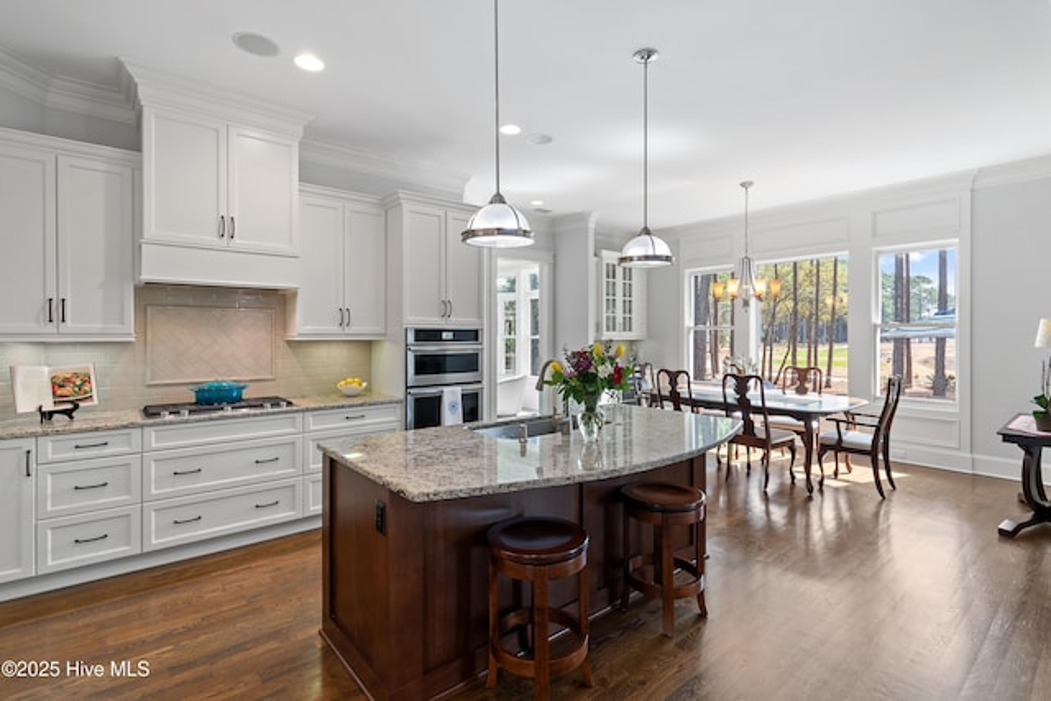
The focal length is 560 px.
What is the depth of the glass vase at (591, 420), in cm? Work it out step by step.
Edges: (597, 393), (593, 441)
Physical span ≈ 24.0 cm
Span in pixels = √((597 − 593)² + (441 − 393)²) = 48 px
Distance from the camera = focal length × physical span / span in pixels = 560 × 24.0 / 48 = 280.0 cm
